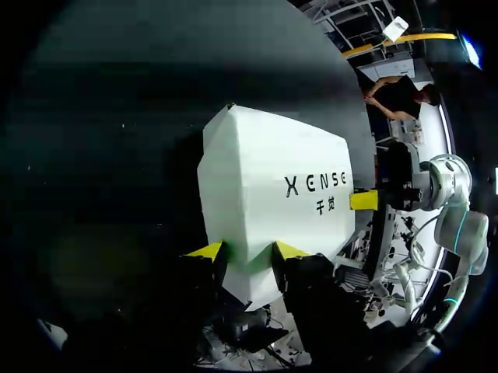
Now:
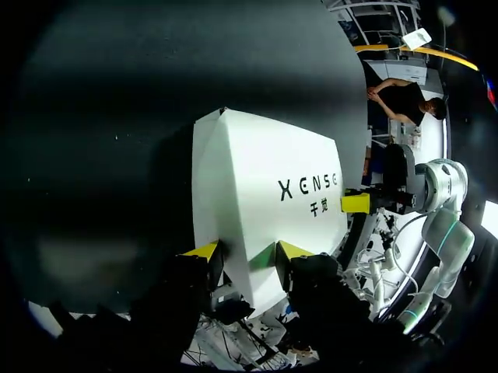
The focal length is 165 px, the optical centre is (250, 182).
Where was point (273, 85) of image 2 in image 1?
[275, 83]
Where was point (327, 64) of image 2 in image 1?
[321, 66]
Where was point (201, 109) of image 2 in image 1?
[208, 102]
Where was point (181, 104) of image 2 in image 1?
[188, 96]
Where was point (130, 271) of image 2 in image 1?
[132, 285]
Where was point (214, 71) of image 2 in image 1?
[217, 69]
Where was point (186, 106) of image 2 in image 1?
[193, 99]
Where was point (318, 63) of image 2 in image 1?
[312, 65]
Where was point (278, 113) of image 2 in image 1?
[284, 109]
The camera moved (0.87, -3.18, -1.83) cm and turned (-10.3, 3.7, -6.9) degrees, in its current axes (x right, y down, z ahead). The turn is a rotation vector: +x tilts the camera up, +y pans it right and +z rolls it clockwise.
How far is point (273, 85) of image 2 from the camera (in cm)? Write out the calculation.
Match in image 1: (275, 83)
Lens distortion: too large to triangulate
Estimated depth ≈ 17.3 cm
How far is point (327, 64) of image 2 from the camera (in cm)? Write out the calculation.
Match in image 1: (321, 66)
Lens distortion: too large to triangulate
Estimated depth ≈ 25.4 cm
